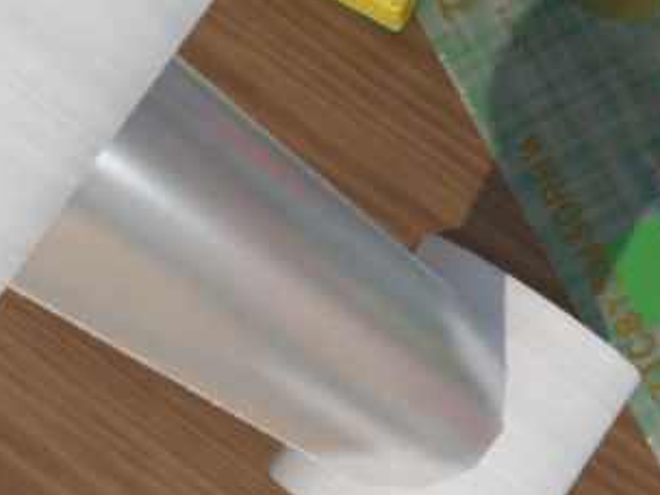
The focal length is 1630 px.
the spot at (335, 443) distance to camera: 0.345 meters
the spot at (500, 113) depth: 0.567 meters
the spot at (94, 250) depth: 0.268 meters
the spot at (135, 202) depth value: 0.266 meters
